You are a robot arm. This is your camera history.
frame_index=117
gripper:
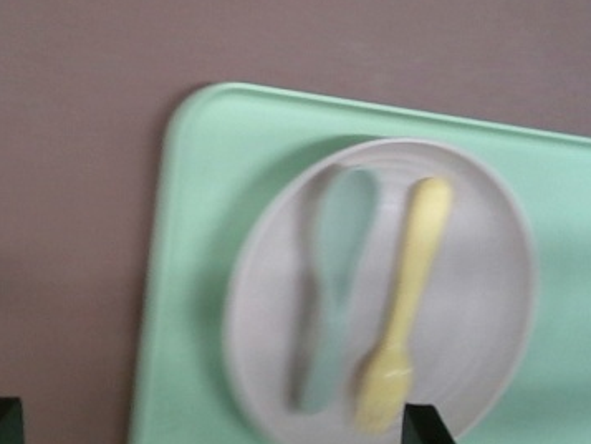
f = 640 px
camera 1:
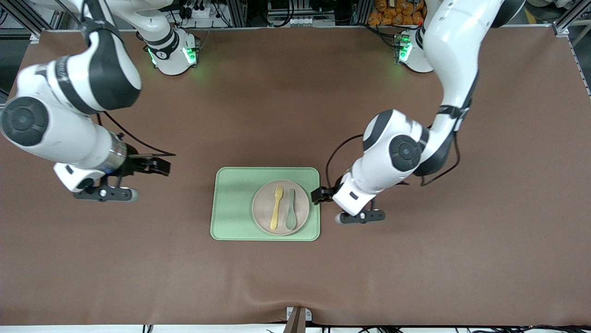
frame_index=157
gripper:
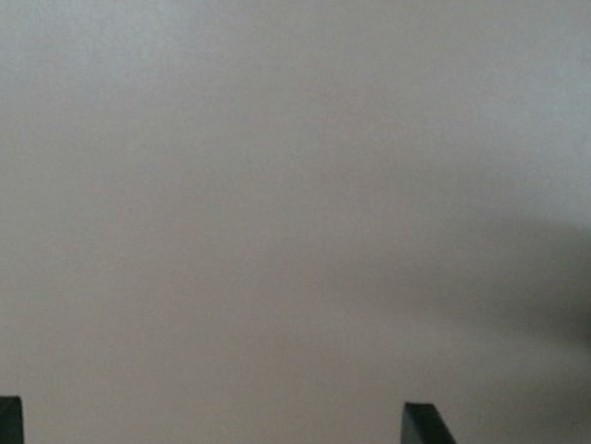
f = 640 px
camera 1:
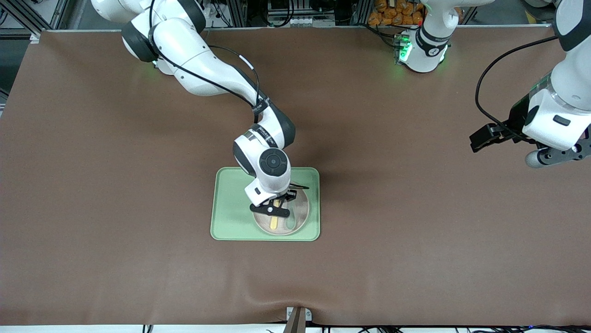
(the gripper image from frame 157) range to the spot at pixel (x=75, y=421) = 63.4 centimetres.
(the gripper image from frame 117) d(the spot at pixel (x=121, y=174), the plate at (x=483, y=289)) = 22.9 centimetres.
